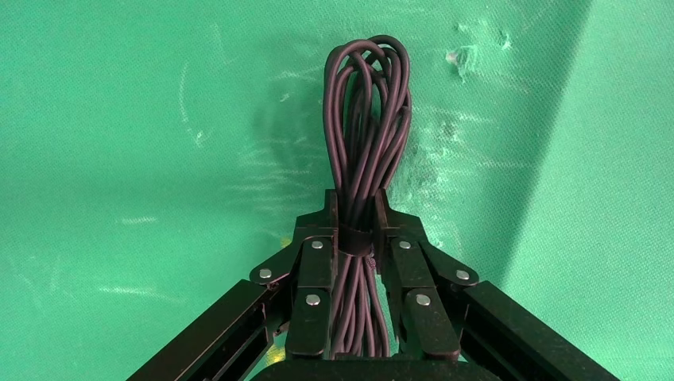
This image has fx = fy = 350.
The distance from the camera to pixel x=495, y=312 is four inches.
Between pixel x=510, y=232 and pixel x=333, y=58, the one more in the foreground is pixel x=333, y=58.
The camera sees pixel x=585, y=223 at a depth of seven inches.
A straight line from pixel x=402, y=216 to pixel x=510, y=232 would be three inches long.
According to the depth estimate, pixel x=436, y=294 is four inches from the camera.
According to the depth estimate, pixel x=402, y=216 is six inches from the camera.
